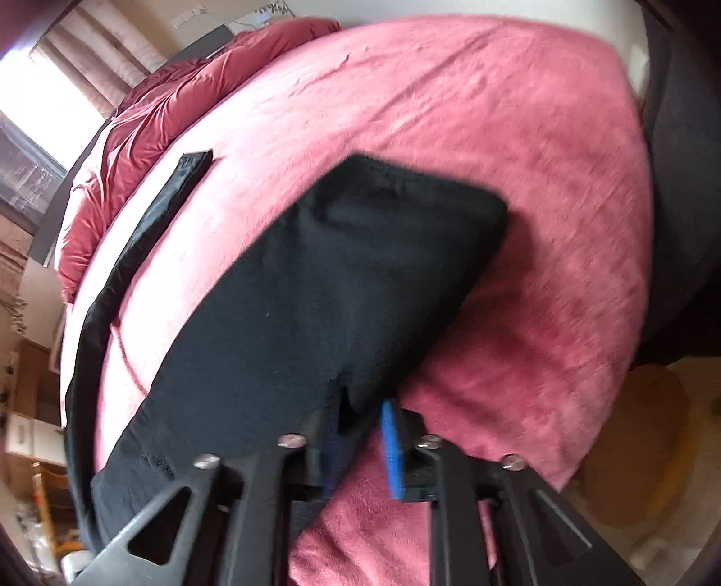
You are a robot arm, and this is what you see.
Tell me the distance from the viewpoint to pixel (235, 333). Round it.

0.15 metres.

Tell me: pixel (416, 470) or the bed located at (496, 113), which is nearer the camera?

Pixel (416, 470).

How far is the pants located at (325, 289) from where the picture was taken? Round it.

0.14 metres.

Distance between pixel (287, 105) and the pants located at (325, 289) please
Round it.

0.32 metres.

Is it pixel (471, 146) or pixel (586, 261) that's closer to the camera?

Pixel (586, 261).

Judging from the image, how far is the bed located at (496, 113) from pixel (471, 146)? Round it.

0.05 metres.

